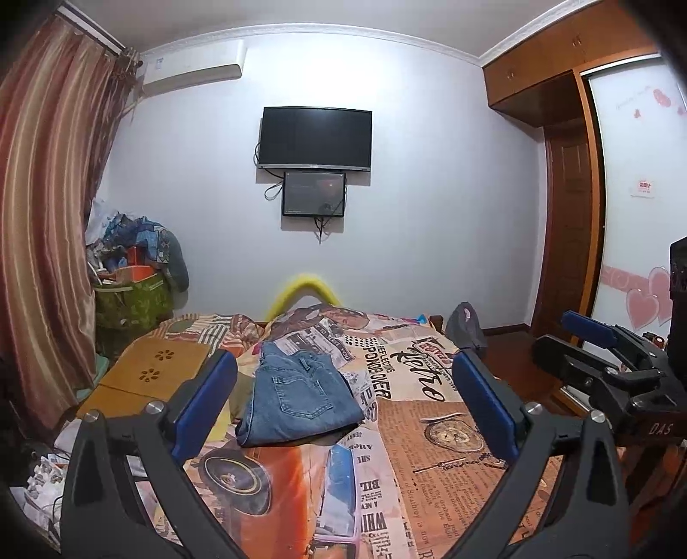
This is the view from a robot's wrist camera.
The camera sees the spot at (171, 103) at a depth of 133 cm.
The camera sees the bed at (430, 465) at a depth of 33 cm.
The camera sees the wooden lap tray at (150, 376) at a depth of 62 cm.
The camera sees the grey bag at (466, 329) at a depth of 175 cm.
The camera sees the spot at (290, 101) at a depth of 147 cm.
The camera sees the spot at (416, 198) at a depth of 174 cm.
